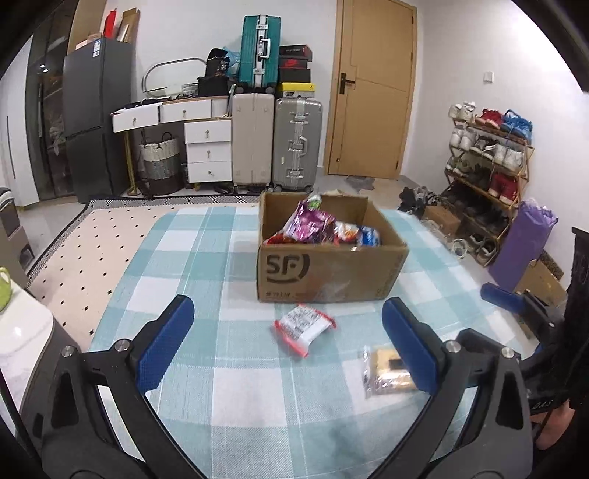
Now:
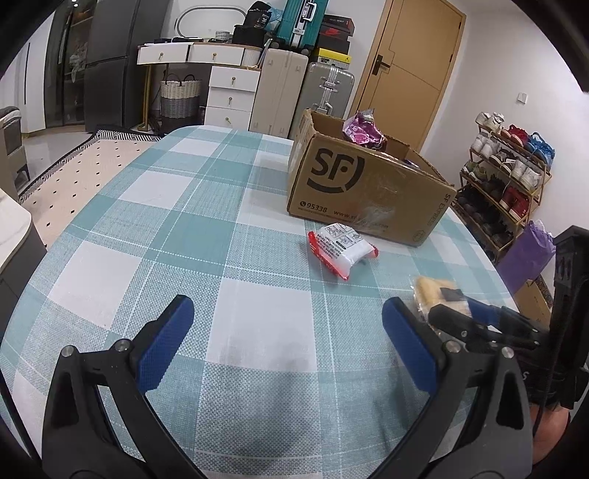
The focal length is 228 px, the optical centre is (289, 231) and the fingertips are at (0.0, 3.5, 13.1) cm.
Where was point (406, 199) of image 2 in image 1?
[358, 270]
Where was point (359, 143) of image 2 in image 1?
[303, 239]
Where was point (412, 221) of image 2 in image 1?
[370, 283]
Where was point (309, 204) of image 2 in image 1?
[273, 293]
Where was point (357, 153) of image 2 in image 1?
[301, 252]
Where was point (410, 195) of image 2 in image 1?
[360, 267]
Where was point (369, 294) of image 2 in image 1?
[330, 362]
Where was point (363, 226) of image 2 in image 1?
[324, 298]
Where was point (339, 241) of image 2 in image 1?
[298, 326]
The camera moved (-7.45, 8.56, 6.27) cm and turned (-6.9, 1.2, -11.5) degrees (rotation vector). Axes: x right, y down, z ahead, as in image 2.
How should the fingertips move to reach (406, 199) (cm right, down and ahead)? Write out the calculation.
In image 1: (358, 270)
Lens distortion: too large to triangulate
Depth ~ 28.8 cm
Right of the camera ~ 16.6 cm
Down from the camera ~ -4.6 cm
From the fingertips = (right, down, depth) - fingertips = (16.6, -4.6, 28.8) - (0.0, 3.5, 13.1) = (16.6, -8.1, 15.7) cm
Between the fingers? no
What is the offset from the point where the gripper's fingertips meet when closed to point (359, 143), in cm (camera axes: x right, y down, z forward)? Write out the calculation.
In image 1: (303, 239)
Lens distortion: too large to triangulate
Depth ~ 26.6 cm
Right of the camera ~ 9.0 cm
Down from the camera ~ -11.3 cm
From the fingertips = (right, down, depth) - fingertips = (9.0, -11.3, 26.6) - (0.0, 3.5, 13.1) = (9.0, -14.8, 13.5) cm
Between the fingers? no
